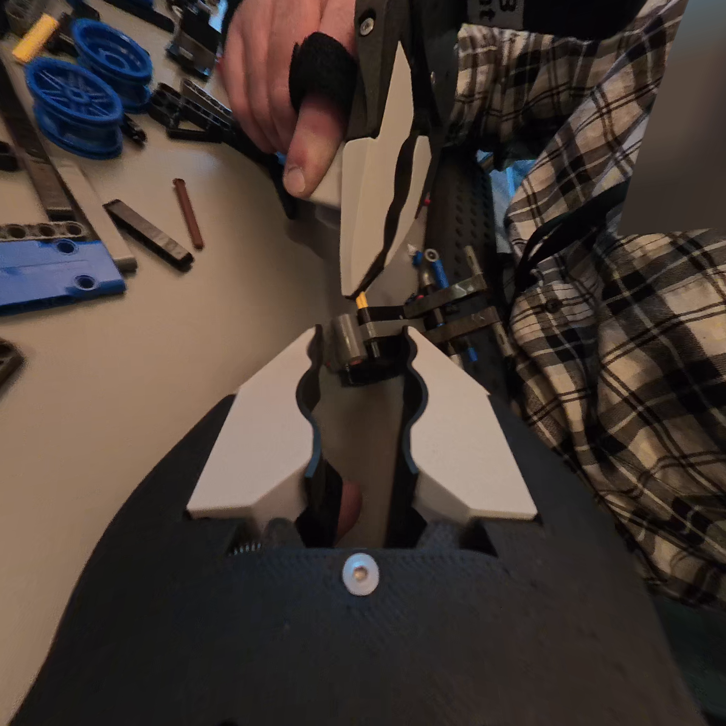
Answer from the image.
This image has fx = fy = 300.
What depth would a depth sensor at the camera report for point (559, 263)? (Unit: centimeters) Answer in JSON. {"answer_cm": 26.2}
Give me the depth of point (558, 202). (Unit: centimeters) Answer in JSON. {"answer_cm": 28.5}
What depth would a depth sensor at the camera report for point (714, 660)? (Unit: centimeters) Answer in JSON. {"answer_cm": 22.1}
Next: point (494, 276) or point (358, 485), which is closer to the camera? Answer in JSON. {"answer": "point (358, 485)"}
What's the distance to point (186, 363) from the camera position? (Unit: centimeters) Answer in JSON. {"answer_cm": 13.4}
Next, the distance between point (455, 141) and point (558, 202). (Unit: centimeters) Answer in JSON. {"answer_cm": 14.2}
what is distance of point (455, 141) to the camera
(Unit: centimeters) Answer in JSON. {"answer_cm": 34.7}
